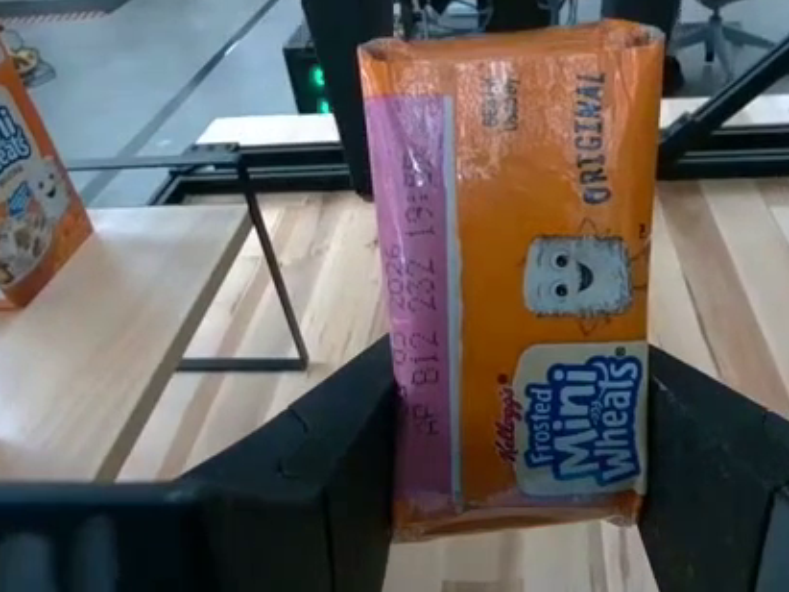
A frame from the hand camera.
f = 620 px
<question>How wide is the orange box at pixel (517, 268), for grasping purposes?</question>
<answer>1.4 inches</answer>
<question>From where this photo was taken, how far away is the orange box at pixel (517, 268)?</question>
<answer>3.2 inches</answer>
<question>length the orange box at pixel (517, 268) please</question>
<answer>2.7 inches</answer>
